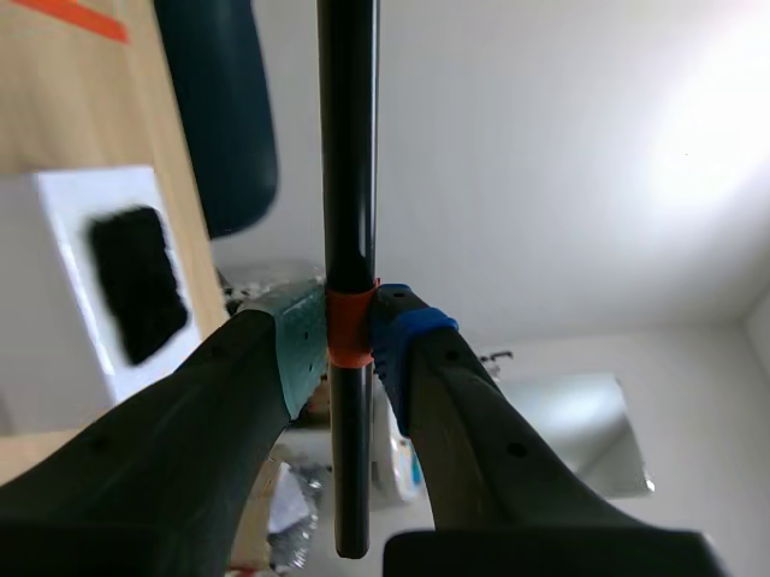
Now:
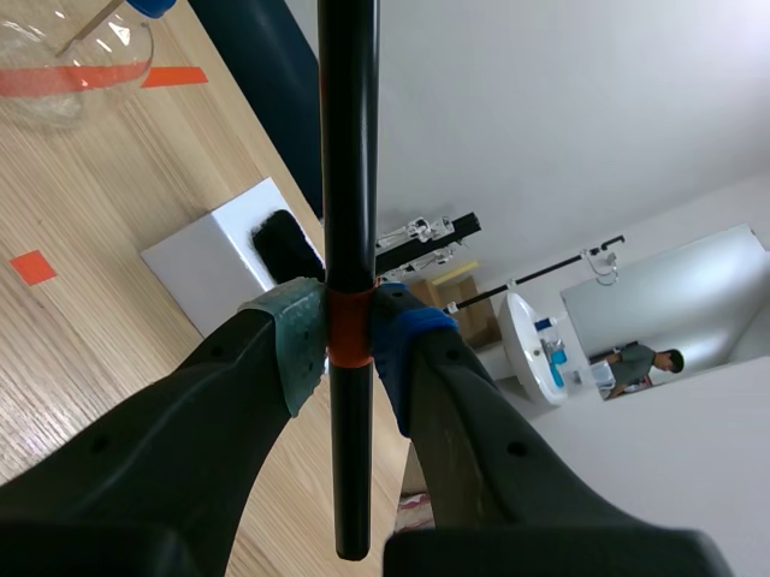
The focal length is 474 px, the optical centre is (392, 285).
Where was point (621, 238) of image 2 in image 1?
[508, 354]
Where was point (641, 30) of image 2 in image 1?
[571, 176]
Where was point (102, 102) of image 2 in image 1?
out of view
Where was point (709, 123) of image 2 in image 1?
[604, 275]
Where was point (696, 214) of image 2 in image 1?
[574, 351]
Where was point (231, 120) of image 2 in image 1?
[141, 95]
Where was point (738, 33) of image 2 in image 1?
[642, 209]
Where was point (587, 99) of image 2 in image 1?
[512, 218]
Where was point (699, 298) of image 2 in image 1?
[560, 429]
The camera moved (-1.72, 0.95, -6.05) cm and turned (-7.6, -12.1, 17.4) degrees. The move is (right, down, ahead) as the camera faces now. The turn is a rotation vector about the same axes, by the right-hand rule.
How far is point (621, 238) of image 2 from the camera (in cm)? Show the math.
Match in image 1: (508, 354)
Lens distortion: small
With the camera's turn undone = (508, 354) rotated by (7.6, 12.1, -17.4) degrees = (626, 238)
Disparity in x = 626 - 621 = 5 px, too small to triangulate
Depth by eye ≈ 179.2 cm
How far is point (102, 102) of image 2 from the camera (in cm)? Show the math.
Match in image 1: out of view, so can't triangulate
Depth by eye ≈ 32.5 cm
